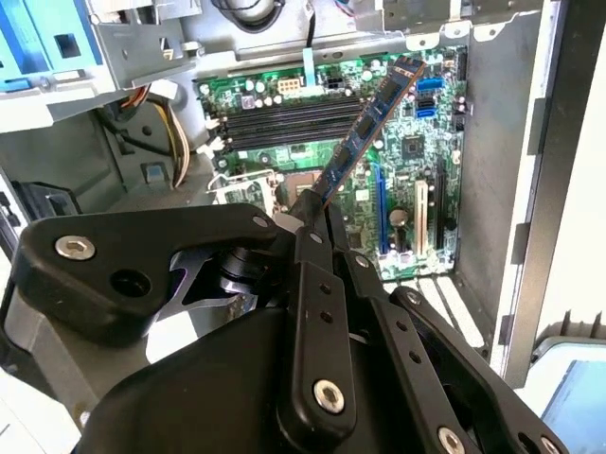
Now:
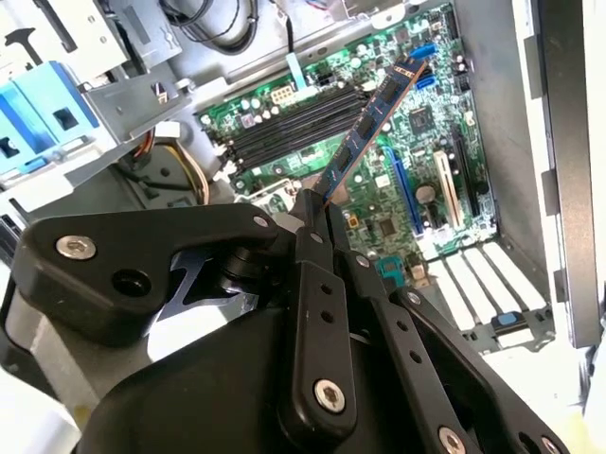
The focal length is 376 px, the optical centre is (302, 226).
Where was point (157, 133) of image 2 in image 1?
[152, 89]
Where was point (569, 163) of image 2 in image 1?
[544, 221]
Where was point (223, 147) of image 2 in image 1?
[216, 121]
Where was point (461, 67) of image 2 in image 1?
[461, 108]
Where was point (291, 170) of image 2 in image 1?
[277, 162]
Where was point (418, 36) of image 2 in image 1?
[430, 67]
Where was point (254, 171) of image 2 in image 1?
[240, 154]
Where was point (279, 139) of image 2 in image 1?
[274, 129]
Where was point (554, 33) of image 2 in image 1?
[562, 101]
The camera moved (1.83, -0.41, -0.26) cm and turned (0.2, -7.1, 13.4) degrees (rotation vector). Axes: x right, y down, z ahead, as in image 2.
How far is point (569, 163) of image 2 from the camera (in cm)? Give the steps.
Match in image 1: (544, 221)
Lens distortion: small
Corrected for the turn = (544, 221) rotated by (-0.2, 7.1, -13.4) degrees = (607, 155)
Disparity in x = 607 − 569 = 38 px
Pixels from centre = 607 − 302 = 305 px
Depth = (focal length × move right − pixels from centre × move ahead) / disparity = (376 × 1.83 − 305 × (-0.26)) / 38 = (688.08 − (-79.3)) / 38 = 767.38 / 38 = 20.2 cm
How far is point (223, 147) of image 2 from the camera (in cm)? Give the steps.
Match in image 1: (216, 121)
Lens distortion: small
Corrected for the turn = (216, 121) rotated by (-0.2, 7.1, -13.4) degrees = (242, 142)
Disparity in x = 242 − 223 = 19 px
Pixels from centre = 242 − 302 = -60 px
Depth = (focal length × move right − pixels from centre × move ahead) / disparity = (376 × 1.83 − (-60) × (-0.26)) / 19 = (688.08 − 15.6) / 19 = 672.48 / 19 = 35.4 cm
